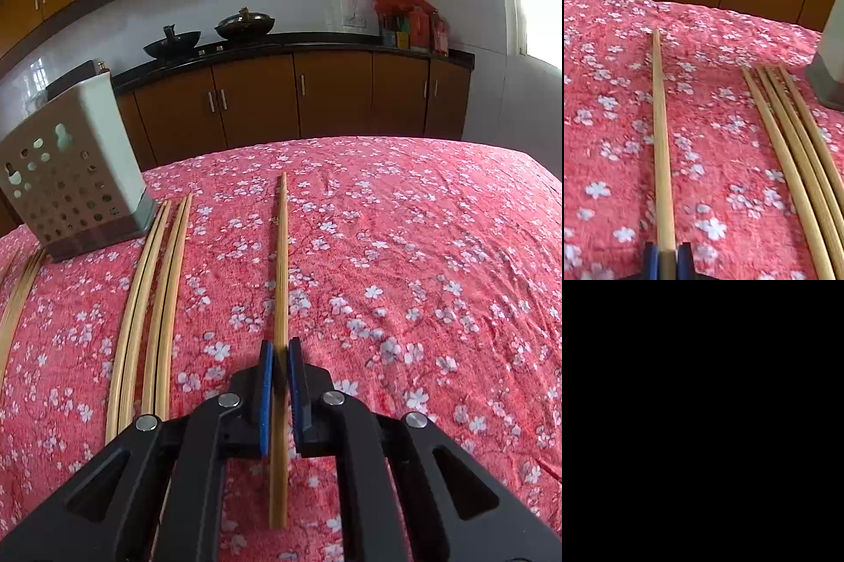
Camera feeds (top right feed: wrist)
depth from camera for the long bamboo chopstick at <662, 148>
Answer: Close to 16.2 centimetres.
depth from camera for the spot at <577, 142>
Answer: Close to 16.2 centimetres.
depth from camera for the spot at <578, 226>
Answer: Close to 12.7 centimetres.
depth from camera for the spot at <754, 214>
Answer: Close to 15.3 centimetres.
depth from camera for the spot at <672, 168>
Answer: Close to 16.2 centimetres.
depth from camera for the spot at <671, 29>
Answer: Close to 27.4 centimetres.
